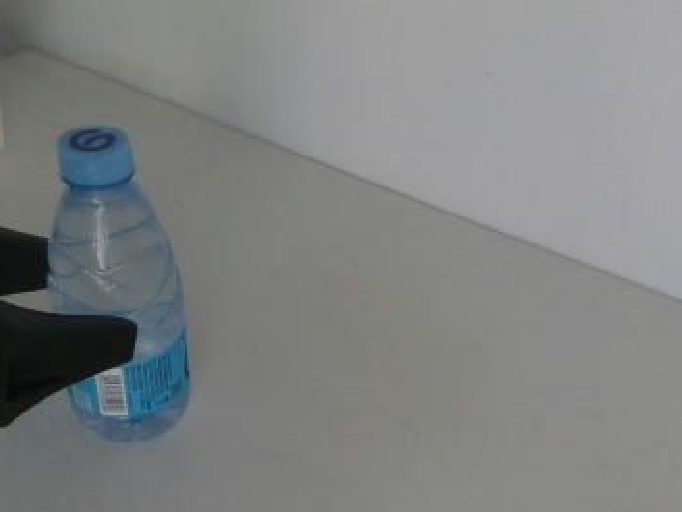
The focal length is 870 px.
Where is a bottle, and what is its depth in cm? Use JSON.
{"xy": [114, 277], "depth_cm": 40.4}
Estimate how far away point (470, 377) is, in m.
0.521
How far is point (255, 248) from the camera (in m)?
0.615
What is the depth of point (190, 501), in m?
0.445
